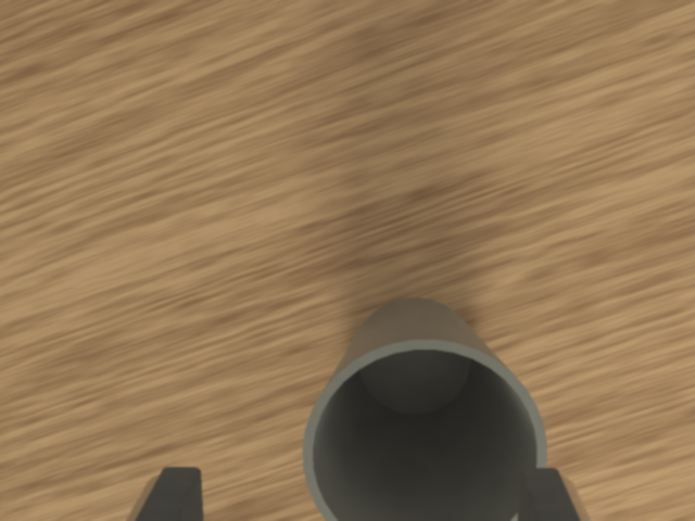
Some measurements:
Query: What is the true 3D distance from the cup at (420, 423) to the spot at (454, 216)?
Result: Approx. 8.3 centimeters.
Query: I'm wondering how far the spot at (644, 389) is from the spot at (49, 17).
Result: Approx. 27.4 centimeters.
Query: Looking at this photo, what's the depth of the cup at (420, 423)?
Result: Approx. 32.5 centimeters.
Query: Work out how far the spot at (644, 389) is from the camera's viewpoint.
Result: Approx. 33.0 centimeters.
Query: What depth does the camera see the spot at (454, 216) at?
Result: Approx. 32.0 centimeters.
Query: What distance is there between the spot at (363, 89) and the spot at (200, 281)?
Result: Approx. 9.9 centimeters.
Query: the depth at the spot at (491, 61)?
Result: Approx. 30.7 centimeters.
